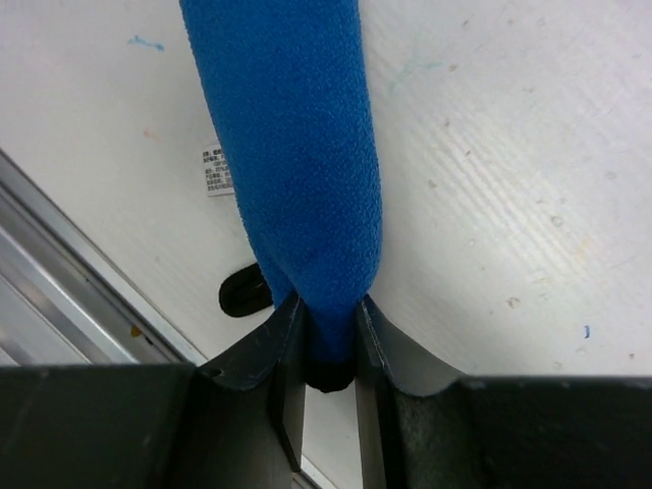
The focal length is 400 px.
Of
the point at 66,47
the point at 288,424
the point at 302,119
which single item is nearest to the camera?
the point at 288,424

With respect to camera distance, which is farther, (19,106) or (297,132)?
(19,106)

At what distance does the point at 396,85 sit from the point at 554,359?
0.126 meters

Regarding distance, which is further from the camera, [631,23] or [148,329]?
[148,329]

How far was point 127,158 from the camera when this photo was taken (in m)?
0.173

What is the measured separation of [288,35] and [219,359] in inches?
3.90

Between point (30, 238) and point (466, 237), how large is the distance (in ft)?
0.645

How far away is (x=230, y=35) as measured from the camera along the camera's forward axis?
0.409 ft

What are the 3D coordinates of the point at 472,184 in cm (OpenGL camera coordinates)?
(5.4, 2.6, -15.6)

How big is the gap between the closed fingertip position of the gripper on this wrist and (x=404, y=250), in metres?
0.038

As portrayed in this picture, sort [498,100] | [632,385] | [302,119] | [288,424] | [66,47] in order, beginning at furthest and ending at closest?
[66,47] > [498,100] > [302,119] > [288,424] > [632,385]

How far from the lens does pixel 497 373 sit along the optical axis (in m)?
0.165

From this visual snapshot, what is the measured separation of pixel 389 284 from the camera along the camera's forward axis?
0.166 metres

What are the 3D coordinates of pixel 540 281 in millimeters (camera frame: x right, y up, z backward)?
(81, -12, -157)

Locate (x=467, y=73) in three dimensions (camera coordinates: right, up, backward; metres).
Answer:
(0.050, 0.067, -0.150)

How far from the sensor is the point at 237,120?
0.130 metres

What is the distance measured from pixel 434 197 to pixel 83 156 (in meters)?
0.154

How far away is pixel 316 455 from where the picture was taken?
182 mm

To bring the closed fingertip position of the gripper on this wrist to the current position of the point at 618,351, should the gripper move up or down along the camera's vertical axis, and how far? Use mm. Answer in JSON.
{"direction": "down", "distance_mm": 22}

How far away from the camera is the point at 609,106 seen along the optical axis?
14.5 cm

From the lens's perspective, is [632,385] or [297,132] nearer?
[632,385]

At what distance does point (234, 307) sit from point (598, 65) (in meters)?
0.169

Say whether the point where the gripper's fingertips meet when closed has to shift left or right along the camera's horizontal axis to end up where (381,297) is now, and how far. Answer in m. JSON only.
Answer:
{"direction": "right", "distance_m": 0.021}

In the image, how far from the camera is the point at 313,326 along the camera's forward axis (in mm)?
132

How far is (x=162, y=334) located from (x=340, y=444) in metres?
0.096

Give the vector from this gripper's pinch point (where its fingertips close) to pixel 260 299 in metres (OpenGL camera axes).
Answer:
(-0.030, -0.003, -0.022)

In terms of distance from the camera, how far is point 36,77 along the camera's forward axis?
17.4 centimetres
